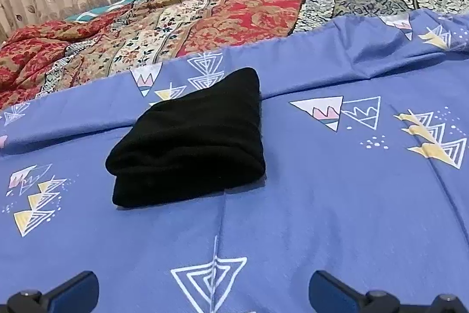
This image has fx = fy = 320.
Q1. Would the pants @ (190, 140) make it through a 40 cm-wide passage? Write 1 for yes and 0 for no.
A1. 1

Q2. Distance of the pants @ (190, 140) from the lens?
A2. around 36.2 cm

